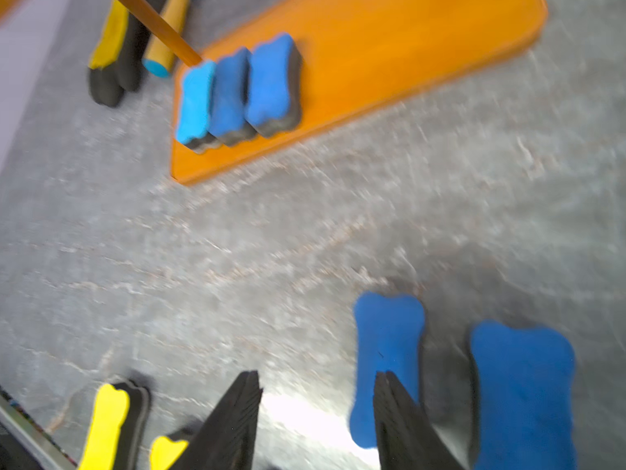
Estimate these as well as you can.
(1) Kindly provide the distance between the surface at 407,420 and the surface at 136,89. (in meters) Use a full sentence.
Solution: The distance of the surface at 407,420 from the surface at 136,89 is about 0.414 meters.
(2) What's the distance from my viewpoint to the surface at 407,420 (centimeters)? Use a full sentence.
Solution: From the lens, the surface at 407,420 is about 7.2 centimeters away.
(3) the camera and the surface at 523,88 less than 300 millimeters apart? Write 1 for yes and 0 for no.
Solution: 1
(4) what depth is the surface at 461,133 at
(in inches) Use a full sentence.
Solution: The surface at 461,133 appears at a camera distance of 6.6 inches.
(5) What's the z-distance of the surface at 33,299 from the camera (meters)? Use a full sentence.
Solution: The surface at 33,299 appears at a camera distance of 0.328 meters.
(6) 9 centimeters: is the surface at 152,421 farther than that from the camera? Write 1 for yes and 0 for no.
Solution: 1
